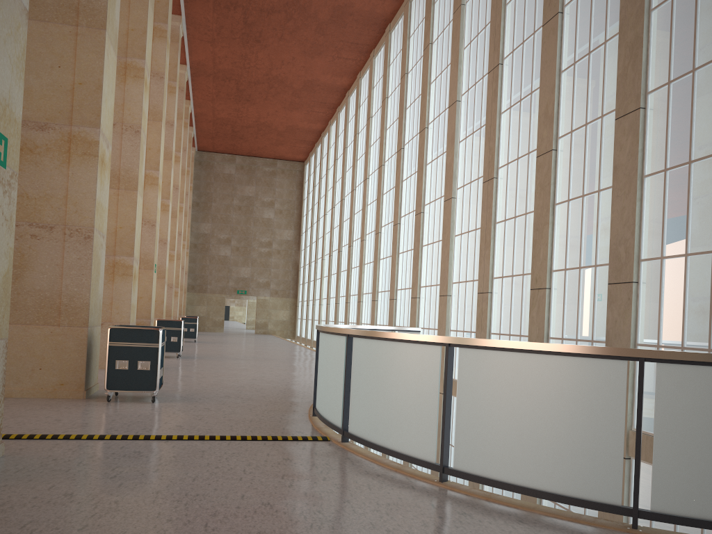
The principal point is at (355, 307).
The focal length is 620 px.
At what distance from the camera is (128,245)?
19.1 m

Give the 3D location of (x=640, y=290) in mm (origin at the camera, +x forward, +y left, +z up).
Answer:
(12234, -5661, 325)

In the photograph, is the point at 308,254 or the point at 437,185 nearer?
the point at 437,185

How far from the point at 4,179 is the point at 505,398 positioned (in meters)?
6.34

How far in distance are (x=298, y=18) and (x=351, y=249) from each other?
43.5 feet

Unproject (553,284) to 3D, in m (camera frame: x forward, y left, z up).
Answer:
(15.41, -4.94, 0.57)

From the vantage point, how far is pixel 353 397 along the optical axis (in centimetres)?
921

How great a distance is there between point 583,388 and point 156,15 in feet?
84.2

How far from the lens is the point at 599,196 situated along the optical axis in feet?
44.9

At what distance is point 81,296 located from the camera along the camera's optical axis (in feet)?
41.5

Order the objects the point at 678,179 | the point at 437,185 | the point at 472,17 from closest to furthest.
the point at 678,179 < the point at 472,17 < the point at 437,185

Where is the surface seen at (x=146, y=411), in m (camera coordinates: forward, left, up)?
(11.45, 3.90, -1.95)

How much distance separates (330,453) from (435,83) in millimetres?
19792

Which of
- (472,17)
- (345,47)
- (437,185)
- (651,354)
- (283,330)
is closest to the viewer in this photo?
(651,354)

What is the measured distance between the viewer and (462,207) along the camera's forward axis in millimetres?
21439

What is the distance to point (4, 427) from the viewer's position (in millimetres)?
9342

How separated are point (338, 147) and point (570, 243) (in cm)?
3218

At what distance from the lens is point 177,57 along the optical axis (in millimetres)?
32239

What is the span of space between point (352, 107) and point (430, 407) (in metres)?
35.9

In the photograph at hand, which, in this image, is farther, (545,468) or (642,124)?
(642,124)

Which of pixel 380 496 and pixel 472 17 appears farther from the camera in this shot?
pixel 472 17

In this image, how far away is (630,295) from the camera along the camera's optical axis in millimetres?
12307

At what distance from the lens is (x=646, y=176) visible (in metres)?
12.2
